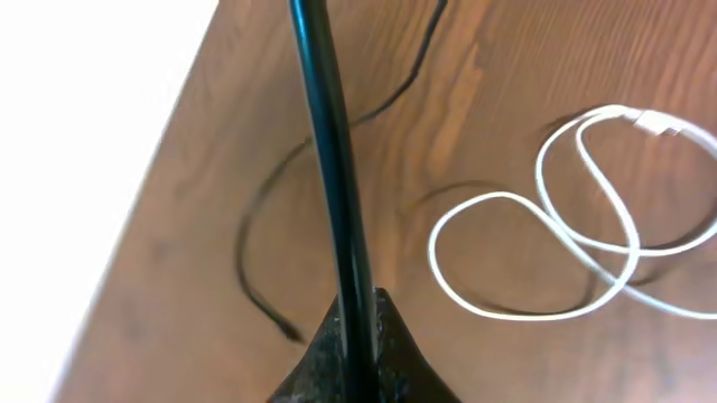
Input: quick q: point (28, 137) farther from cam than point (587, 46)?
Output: Yes
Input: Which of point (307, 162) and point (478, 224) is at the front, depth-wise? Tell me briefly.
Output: point (478, 224)
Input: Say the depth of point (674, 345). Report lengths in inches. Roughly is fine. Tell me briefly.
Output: Looks like 9 inches.
